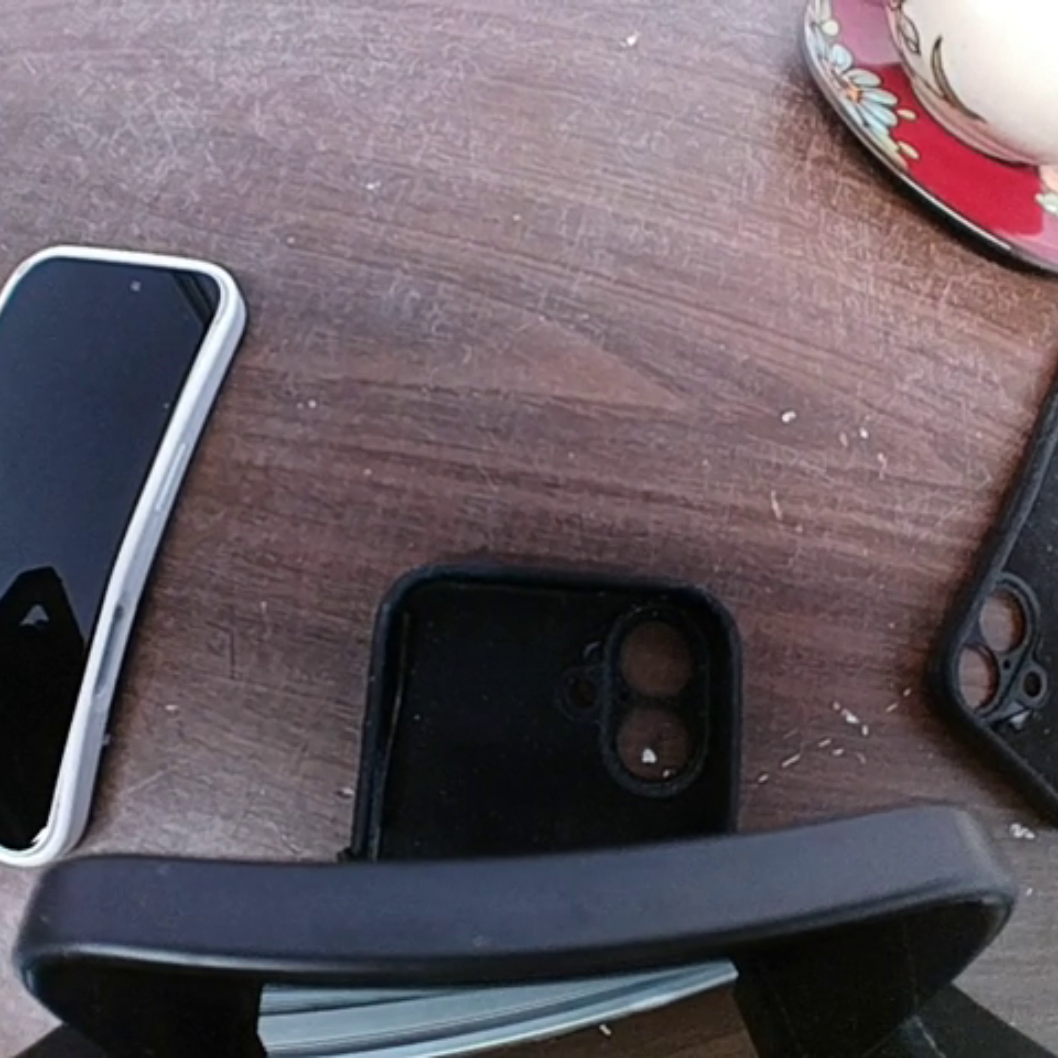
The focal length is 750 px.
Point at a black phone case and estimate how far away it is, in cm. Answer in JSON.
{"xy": [499, 710], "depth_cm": 15.2}
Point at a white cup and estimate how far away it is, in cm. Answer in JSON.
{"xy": [1043, 82], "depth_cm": 15.2}
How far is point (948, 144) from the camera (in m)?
0.208
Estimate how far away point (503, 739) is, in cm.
15.0
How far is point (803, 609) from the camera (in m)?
0.164
